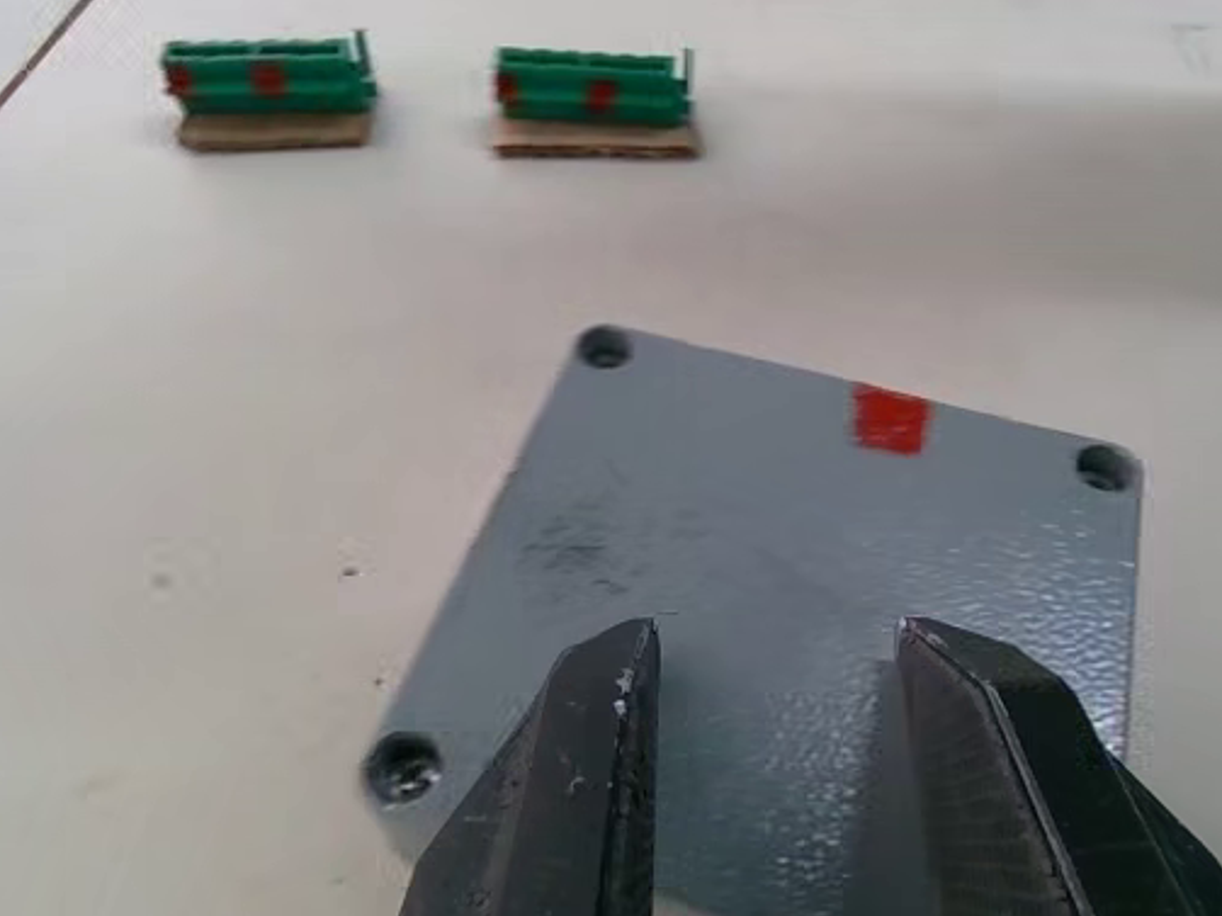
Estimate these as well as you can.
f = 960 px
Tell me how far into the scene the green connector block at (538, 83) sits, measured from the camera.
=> about 22.0 cm
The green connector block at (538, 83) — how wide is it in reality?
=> about 1.6 cm
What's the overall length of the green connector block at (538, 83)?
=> about 4.5 cm
